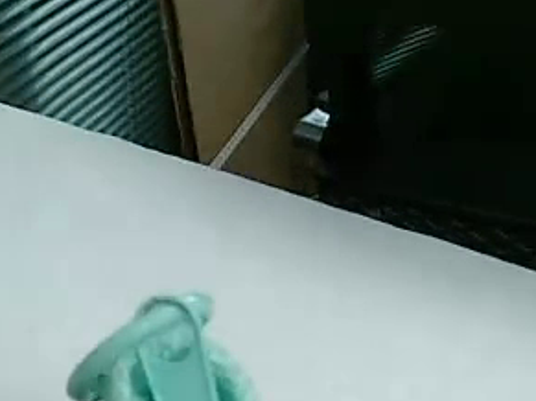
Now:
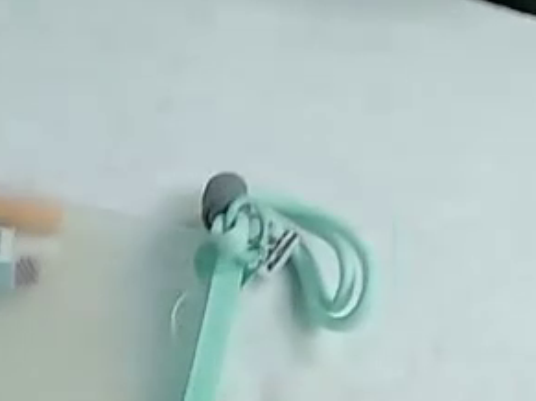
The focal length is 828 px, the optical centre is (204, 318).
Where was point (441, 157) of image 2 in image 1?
out of view
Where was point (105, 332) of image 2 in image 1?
out of view
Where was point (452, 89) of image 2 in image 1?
out of view
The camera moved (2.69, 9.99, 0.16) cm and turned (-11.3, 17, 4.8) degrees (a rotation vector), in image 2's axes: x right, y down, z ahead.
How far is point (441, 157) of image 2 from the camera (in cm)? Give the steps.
Same point in image 1: out of view, so can't triangulate
Depth ≈ 37.5 cm
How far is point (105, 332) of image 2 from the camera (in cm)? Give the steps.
Same point in image 1: out of view, so can't triangulate
Depth ≈ 29.2 cm
